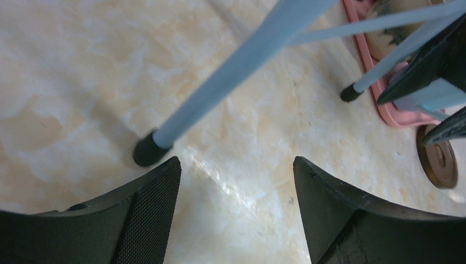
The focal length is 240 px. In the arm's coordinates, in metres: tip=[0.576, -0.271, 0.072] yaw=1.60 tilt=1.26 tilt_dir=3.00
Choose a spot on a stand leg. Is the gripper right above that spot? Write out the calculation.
Stand leg: at (231, 77)
Where the gripper would land: (211, 173)
Gap right in the picture ~ -0.027 m, after correcting for the viewing angle (in raw pixels, the point is right of the landing spot)
Gap up in the picture ~ 0.027 m
Picture right, in the arm's axes = (cos(yaw), sin(yaw)) = (cos(1.60), sin(1.60)) = (-0.029, 1.000)
Picture up, in the arm's axes = (-sin(yaw), cos(yaw)) = (-1.000, -0.029)
Move = gap right * picture right + gap up * picture up = -0.027 * (-0.029, 1.000) + 0.027 * (-1.000, -0.029) = (-0.026, -0.028) m
Goal = tip + move = (0.576, -0.271) + (-0.026, -0.028) = (0.550, -0.299) m
Length of the move = sqrt((-0.026)**2 + (-0.028)**2) = 0.038 m
Lined up (within 0.02 m)? 0.038 >= 0.02, so no
